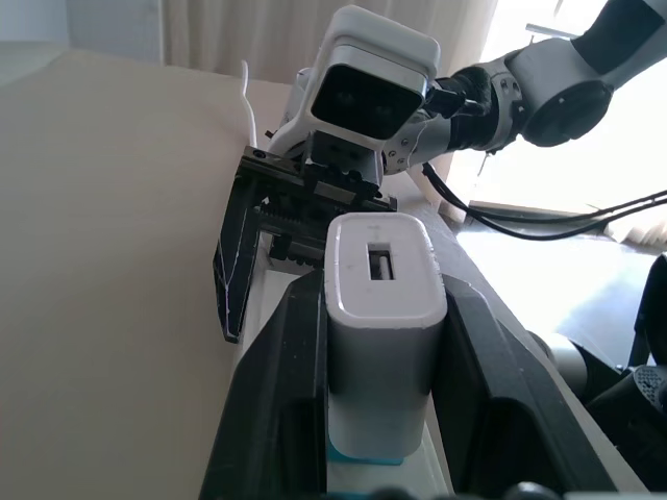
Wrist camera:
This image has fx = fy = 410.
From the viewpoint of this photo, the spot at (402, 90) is 16.2 cm away.
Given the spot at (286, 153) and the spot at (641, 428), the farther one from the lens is the spot at (641, 428).
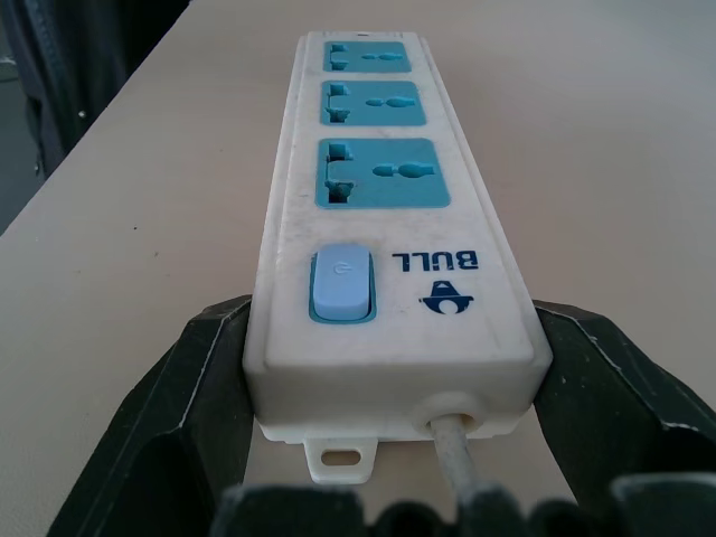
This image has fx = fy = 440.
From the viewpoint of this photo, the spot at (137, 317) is 12.9 cm away.
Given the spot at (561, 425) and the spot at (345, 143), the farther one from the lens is the spot at (345, 143).
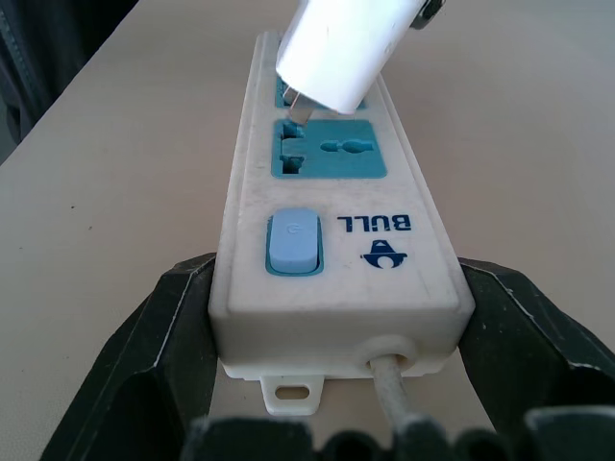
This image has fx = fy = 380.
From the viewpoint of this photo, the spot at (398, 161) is 11.0 cm away.
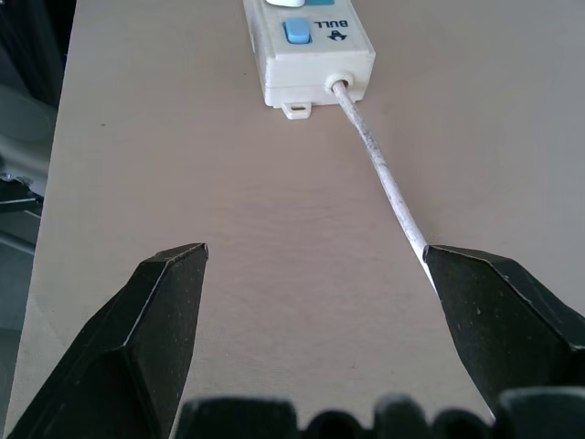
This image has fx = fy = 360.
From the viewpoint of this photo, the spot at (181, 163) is 19.6 cm away.
